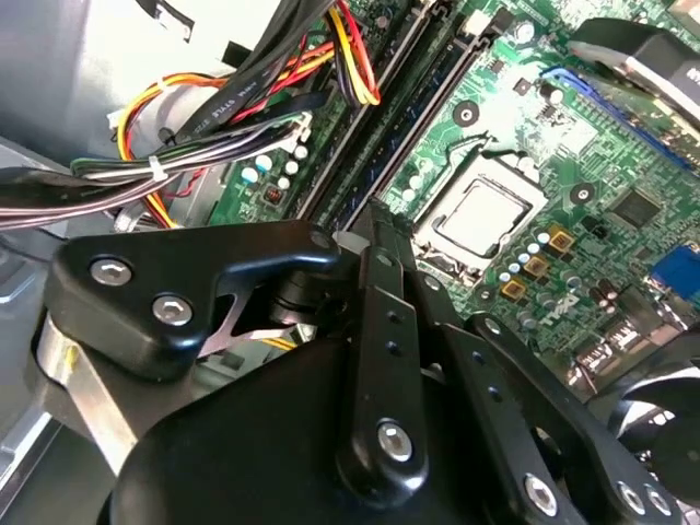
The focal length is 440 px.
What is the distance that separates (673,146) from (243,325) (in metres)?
0.17

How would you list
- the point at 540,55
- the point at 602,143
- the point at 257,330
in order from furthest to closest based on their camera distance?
the point at 602,143 → the point at 540,55 → the point at 257,330

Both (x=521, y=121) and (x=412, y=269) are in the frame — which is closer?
(x=412, y=269)

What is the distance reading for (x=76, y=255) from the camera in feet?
0.24

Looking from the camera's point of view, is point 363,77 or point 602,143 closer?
point 363,77

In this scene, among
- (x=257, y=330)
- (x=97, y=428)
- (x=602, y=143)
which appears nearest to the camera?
(x=97, y=428)

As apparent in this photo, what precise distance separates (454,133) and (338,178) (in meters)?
0.06

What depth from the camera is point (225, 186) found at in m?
0.22

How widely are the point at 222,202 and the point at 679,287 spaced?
23.8 cm

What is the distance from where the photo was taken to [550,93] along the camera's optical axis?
185mm

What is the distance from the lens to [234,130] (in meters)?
0.14

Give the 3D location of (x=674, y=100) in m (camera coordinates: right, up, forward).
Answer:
(0.094, 0.046, 0.123)

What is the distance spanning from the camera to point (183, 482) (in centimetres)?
5.2

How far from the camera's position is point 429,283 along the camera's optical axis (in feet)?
0.41

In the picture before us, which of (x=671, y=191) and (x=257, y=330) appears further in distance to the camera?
(x=671, y=191)

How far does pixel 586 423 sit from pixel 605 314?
0.19m

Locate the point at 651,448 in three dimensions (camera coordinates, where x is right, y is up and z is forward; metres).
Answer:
(0.133, -0.083, 0.189)

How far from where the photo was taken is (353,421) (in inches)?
2.49

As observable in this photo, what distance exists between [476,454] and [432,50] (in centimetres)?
15.7

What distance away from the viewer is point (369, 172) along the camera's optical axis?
0.20 m

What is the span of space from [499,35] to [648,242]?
14.3cm

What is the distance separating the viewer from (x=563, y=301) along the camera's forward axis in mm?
251

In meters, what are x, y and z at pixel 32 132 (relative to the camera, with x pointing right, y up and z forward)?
(-0.162, 0.065, 0.220)
